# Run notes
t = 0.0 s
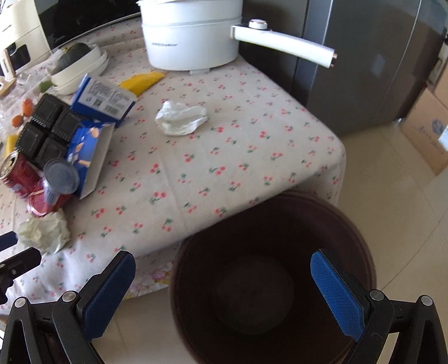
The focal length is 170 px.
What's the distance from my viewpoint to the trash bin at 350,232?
22.4 cm
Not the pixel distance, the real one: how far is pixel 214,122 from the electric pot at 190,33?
20.4 cm
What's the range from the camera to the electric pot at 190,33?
29.8 cm
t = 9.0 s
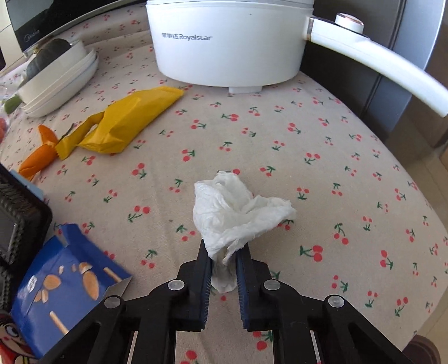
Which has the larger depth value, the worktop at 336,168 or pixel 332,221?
the worktop at 336,168
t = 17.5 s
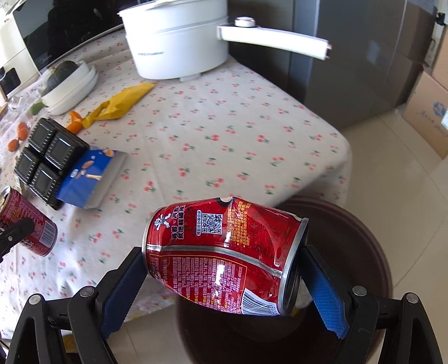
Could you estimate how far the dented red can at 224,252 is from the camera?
8.9 cm
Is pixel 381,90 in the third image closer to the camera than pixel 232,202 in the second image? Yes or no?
no
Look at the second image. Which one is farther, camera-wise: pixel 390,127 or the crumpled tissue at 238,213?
pixel 390,127
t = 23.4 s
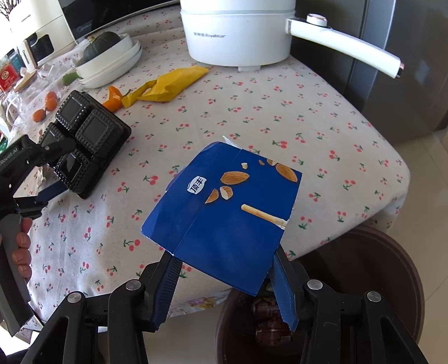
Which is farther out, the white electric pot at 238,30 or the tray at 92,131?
the white electric pot
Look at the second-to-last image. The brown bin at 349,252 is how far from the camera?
23.2 cm
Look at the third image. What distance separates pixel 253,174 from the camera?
22.6 cm
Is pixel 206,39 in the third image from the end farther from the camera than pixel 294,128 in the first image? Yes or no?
no
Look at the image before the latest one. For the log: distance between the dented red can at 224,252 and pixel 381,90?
86.3 cm
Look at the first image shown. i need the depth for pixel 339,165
26.2 cm
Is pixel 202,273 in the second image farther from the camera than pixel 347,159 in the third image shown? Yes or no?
no
